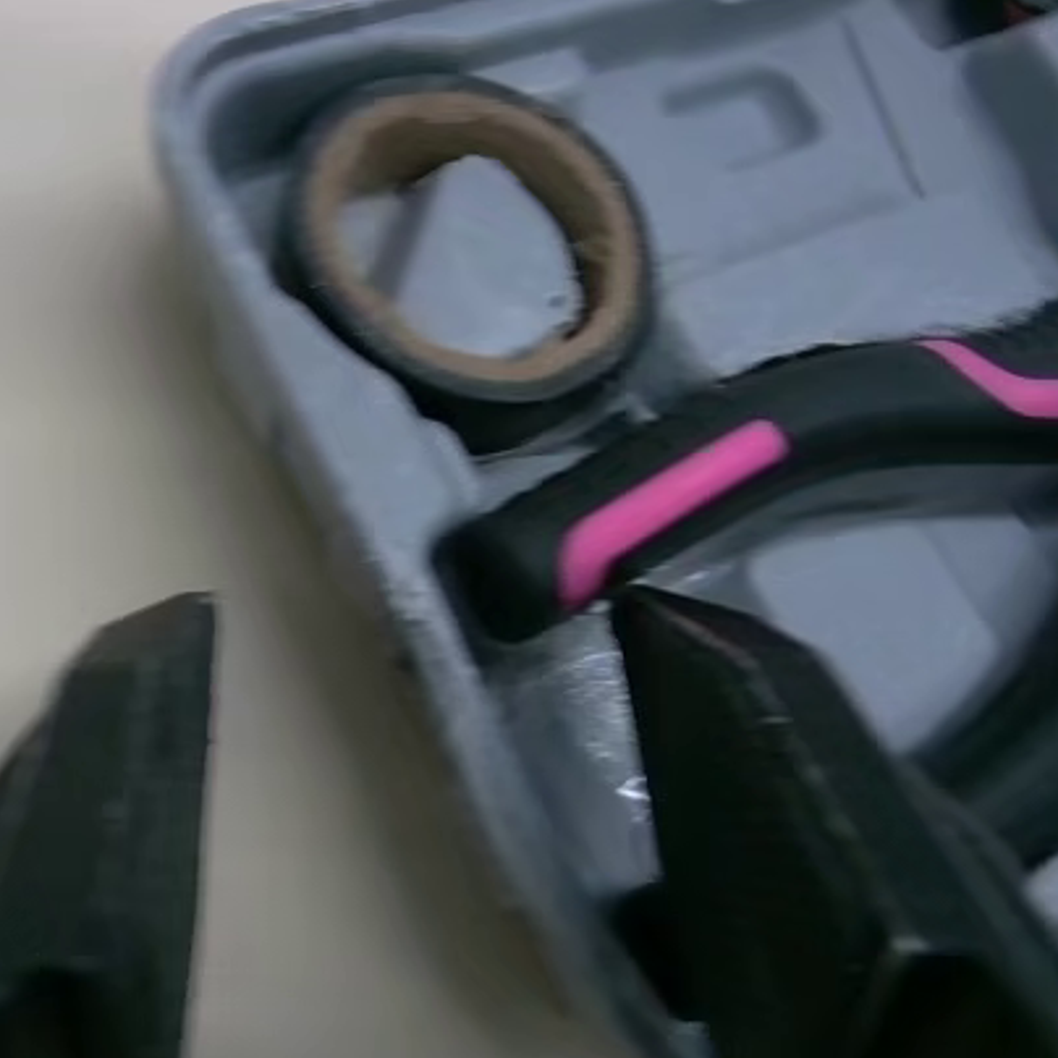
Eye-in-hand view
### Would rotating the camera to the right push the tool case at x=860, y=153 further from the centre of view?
no

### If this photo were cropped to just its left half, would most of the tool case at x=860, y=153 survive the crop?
no

